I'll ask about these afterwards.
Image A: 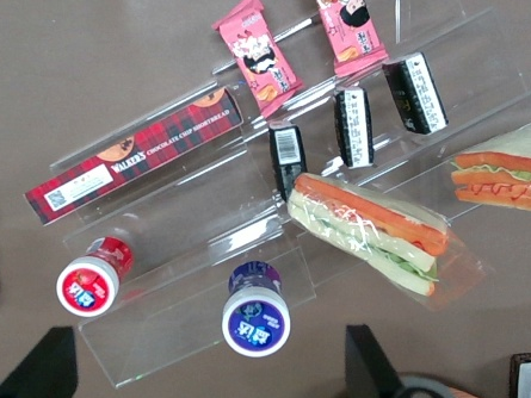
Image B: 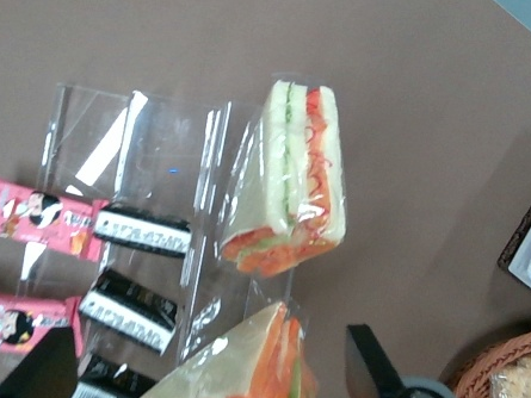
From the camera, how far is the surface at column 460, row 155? Roughly 54.3 cm
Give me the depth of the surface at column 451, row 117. Roughly 53.8 cm
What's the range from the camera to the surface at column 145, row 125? Roughly 48.4 cm
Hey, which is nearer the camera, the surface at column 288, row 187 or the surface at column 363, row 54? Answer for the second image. The surface at column 288, row 187
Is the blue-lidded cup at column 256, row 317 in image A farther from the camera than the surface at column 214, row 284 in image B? No
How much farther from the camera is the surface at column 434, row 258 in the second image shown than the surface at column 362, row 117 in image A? 11.9 cm
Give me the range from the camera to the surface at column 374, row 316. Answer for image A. Roughly 62.9 cm
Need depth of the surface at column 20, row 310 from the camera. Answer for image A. Roughly 61.3 cm
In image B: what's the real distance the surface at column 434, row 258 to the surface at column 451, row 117 Roughly 16.6 cm
